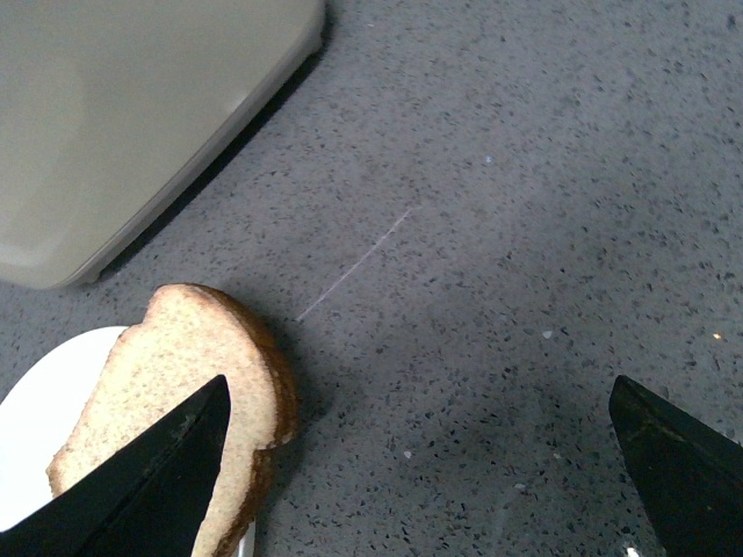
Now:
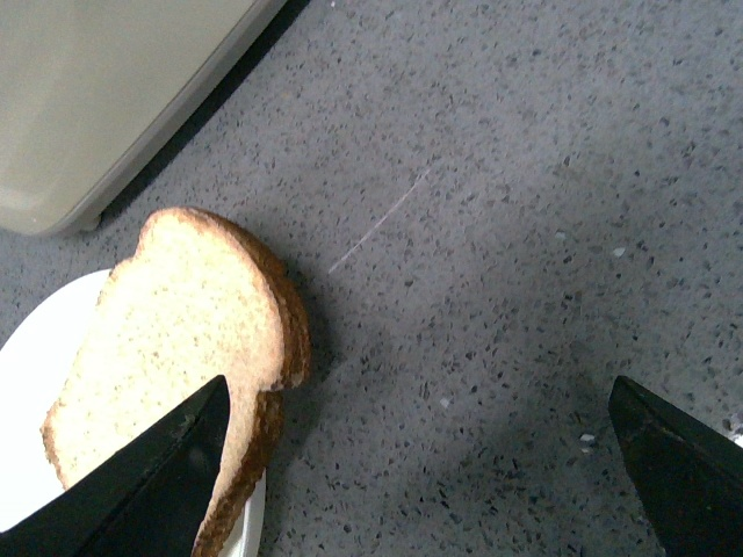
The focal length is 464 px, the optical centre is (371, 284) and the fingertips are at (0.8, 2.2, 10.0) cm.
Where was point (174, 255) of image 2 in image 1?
[179, 325]
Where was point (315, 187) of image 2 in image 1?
[300, 259]
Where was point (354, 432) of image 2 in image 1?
[332, 477]
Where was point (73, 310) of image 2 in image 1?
[78, 361]
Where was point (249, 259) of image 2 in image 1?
[246, 336]
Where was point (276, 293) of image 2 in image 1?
[270, 366]
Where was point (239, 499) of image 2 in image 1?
[235, 538]
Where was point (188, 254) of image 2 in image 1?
[192, 325]
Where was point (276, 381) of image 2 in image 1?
[270, 442]
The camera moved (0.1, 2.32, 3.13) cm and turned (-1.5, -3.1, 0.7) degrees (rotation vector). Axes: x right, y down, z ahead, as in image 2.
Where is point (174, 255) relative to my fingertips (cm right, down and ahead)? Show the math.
In image 1: (179, 325)
Lens distortion: small
Corrected for the turn = (179, 325) rotated by (1.5, 3.1, -0.7) degrees = (209, 314)
Shift in y = 314 - 255 = 59 px
Pixels from centre = 314 - 284 = 30 px
Depth = (focal length * move down - pixels from centre * move ahead) / shift = (464 * 2.32 - 30 * 3.13) / 59 = (1076.48 - 93.9) / 59 = 982.58 / 59 = 16.7 cm
Right of the camera = (x - centre x) * depth / focal length = (174 - 371) * 16.7 / 464 = -7.1 cm
Down from the camera = (y - centre y) * depth / focal length = (255 - 284) * 16.7 / 464 = -1.0 cm
Offset = (right, down, depth) - fingertips = (-7.1, -1.0, 16.7) - (0.8, 2.2, 10.0) = (-7.9, -3.2, 6.7) cm
Between the fingers? no
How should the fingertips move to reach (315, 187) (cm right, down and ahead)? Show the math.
In image 1: (300, 259)
Lens distortion: small
Corrected for the turn = (300, 259) rotated by (1.5, 3.1, -0.7) degrees = (325, 248)
Shift in y = 248 - 187 = 61 px
Pixels from centre = 248 - 284 = -36 px
Depth = (focal length * move down - pixels from centre * move ahead) / shift = (464 * 2.32 - (-36) * 3.13) / 61 = (1076.48 - (-112.68)) / 61 = 1189.16 / 61 = 19.5 cm
Right of the camera = (x - centre x) * depth / focal length = (315 - 371) * 19.5 / 464 = -2.4 cm
Down from the camera = (y - centre y) * depth / focal length = (187 - 284) * 19.5 / 464 = -4.1 cm
Offset = (right, down, depth) - fingertips = (-2.4, -4.1, 19.5) - (0.8, 2.2, 10.0) = (-3.2, -6.3, 9.5) cm
Between the fingers? no
